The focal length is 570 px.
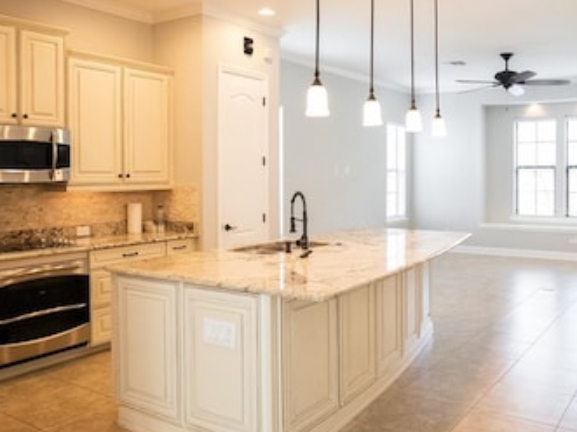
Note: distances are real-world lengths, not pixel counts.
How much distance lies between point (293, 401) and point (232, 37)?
3.72 m

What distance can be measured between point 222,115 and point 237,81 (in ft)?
1.36

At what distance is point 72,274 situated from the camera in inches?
181

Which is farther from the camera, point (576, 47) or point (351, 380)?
point (576, 47)

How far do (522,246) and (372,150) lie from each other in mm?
3085

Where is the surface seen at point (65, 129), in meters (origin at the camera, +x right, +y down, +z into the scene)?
(-1.72, -0.69, 4.70)

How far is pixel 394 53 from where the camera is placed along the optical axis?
6915 mm

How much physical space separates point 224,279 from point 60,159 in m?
2.45

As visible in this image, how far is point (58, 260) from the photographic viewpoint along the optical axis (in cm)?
450

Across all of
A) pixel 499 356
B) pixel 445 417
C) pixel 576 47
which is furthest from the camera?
pixel 576 47

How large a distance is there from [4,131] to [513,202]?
7.90m

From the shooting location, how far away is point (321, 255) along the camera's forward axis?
11.7ft

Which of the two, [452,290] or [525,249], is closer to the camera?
[452,290]

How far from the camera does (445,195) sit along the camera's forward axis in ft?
32.6

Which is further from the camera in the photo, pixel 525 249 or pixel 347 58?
pixel 525 249

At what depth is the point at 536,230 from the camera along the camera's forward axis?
905cm

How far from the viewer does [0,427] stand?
3558mm

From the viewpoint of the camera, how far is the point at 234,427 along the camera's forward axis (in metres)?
2.89

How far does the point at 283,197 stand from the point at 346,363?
13.9 feet

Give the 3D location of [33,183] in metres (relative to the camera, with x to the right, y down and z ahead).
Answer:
(-1.96, -0.27, 4.77)

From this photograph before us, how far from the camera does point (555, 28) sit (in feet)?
18.1

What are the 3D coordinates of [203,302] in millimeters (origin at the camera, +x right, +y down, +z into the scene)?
(-412, 427, 2954)

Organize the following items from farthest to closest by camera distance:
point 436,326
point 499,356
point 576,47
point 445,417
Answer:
point 576,47
point 436,326
point 499,356
point 445,417
